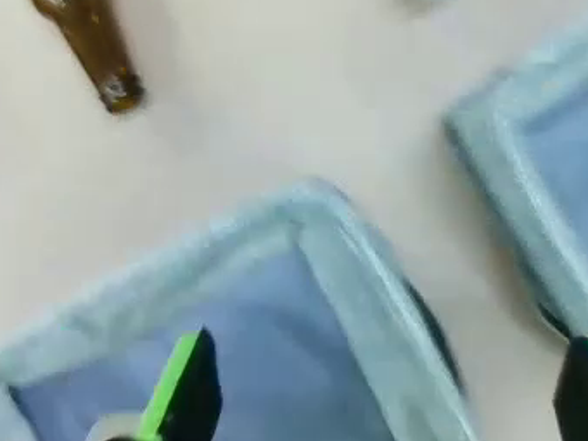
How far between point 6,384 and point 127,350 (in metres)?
0.080

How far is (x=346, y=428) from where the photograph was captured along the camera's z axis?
1.155ft

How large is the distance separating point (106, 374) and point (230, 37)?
21.7cm

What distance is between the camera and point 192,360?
5.04 inches

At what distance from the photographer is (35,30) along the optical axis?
38.1 centimetres

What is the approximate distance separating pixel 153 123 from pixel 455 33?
18.8 centimetres

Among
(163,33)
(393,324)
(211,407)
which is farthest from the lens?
(163,33)

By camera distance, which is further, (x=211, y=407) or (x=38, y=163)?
(x=38, y=163)

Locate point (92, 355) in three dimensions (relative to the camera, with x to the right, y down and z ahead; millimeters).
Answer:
(-122, 81, 361)

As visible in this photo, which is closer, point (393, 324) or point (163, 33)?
point (393, 324)

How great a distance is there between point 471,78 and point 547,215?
5.30 inches

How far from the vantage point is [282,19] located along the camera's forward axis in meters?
0.360

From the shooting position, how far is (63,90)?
378mm

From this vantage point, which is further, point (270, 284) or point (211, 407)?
point (270, 284)

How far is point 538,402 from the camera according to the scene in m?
0.344

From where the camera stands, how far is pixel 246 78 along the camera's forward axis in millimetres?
363

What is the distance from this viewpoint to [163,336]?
36.3cm

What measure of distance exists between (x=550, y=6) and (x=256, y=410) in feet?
0.983

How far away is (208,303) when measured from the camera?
36.2cm

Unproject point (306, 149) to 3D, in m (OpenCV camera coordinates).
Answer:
(0.007, -0.041, 0.360)

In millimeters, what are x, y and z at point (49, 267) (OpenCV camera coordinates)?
(-156, 30, 380)

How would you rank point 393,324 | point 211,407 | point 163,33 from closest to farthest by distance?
point 211,407, point 393,324, point 163,33

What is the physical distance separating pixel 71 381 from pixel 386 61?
272mm
